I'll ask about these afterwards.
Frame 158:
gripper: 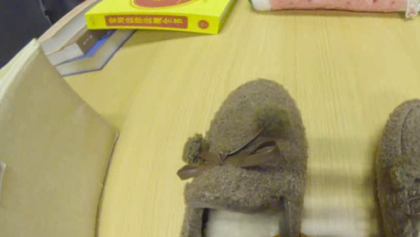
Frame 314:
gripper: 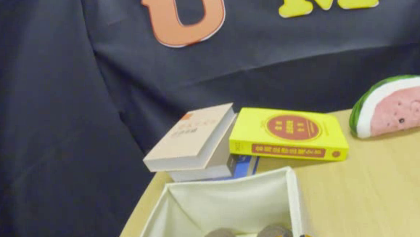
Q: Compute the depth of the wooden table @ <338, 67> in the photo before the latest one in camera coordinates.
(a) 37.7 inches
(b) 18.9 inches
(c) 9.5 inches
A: c
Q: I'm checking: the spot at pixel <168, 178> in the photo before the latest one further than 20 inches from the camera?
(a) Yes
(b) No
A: b
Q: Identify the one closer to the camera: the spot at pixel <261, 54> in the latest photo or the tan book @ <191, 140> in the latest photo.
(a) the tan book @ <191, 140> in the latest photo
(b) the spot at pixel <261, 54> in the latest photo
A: a
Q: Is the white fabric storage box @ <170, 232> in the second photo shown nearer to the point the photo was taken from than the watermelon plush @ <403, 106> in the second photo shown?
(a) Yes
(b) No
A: a
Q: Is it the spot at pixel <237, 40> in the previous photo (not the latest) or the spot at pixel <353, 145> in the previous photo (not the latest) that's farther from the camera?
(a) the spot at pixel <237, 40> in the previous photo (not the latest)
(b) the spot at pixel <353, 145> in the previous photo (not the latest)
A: a
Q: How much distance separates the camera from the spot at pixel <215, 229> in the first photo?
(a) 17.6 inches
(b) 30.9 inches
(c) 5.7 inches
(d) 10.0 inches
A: c
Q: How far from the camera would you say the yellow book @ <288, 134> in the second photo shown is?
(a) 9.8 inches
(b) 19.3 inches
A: b
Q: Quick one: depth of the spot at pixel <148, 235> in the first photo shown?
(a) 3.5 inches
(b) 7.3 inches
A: b
